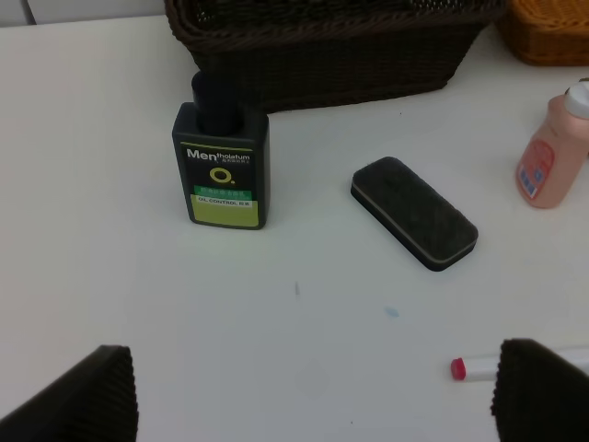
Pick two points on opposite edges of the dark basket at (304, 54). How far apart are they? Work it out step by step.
Real span ≈ 26.0 cm
Edges: (192, 56), (464, 56)
Apparent span = 464 - 192 = 272 px
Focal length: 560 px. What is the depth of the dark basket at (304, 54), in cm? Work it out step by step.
Depth = focal length * real span / apparent span = 560 * 26.0 / 272 = 53.5 cm
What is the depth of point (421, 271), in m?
0.438
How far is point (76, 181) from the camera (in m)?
0.489
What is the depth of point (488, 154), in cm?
52.6
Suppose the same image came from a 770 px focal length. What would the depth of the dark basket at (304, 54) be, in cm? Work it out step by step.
Depth = focal length * real span / apparent span = 770 * 26.0 / 272 = 73.6 cm
